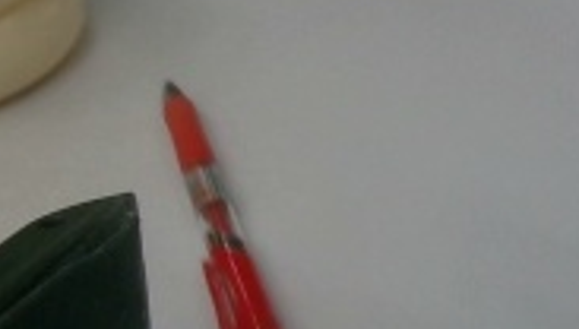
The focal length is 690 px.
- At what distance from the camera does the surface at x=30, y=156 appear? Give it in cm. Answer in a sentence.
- The camera is 26.0 centimetres from the surface at x=30, y=156.
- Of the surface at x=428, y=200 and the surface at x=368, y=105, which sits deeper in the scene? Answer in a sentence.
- That would be the surface at x=368, y=105.
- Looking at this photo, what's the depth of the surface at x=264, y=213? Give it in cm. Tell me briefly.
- 22.4 centimetres or so.
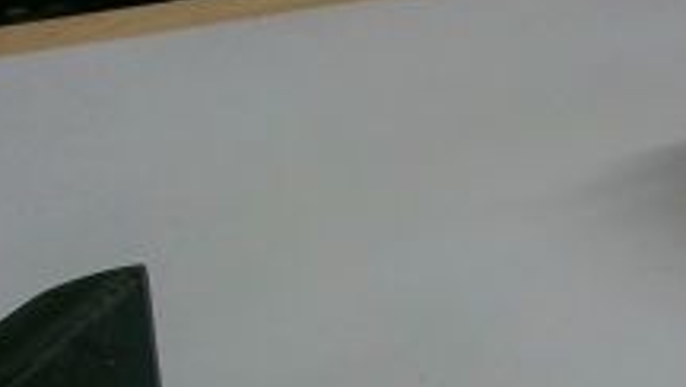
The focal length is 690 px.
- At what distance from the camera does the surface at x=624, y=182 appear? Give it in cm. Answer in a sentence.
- The camera is 26.0 centimetres from the surface at x=624, y=182.
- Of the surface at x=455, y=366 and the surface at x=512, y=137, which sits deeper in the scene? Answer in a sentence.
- That would be the surface at x=512, y=137.
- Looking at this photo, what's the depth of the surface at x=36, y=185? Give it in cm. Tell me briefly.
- 29.0 centimetres or so.
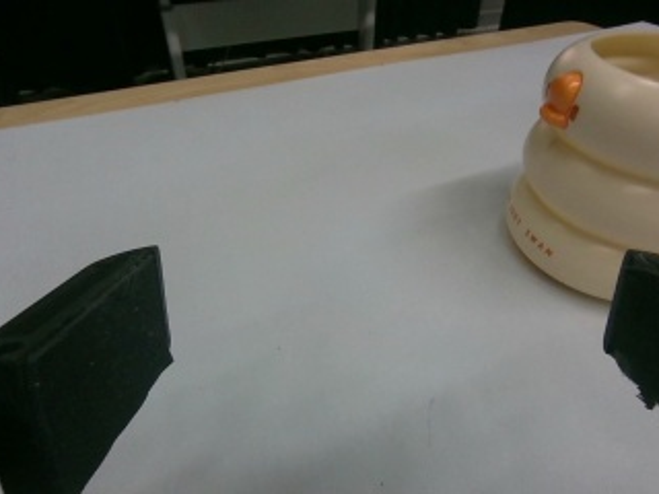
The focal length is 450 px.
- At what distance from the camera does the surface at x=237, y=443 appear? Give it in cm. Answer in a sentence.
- The camera is 16.1 centimetres from the surface at x=237, y=443.
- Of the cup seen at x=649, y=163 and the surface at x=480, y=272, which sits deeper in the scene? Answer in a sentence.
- That would be the surface at x=480, y=272.
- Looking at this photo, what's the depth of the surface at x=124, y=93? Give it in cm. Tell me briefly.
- 43.9 centimetres or so.
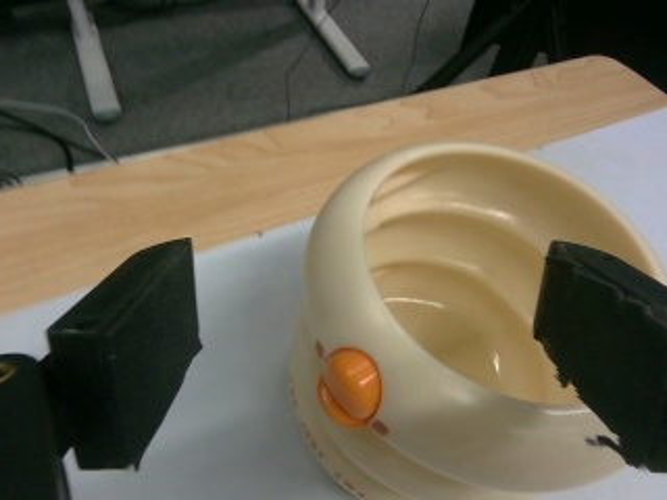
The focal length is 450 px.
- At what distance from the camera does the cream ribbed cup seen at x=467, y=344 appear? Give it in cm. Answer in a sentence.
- The camera is 18.2 centimetres from the cream ribbed cup seen at x=467, y=344.
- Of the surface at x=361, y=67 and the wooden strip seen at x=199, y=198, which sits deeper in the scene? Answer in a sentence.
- That would be the surface at x=361, y=67.
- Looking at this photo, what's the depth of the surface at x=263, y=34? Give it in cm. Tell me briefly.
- 154.2 centimetres or so.
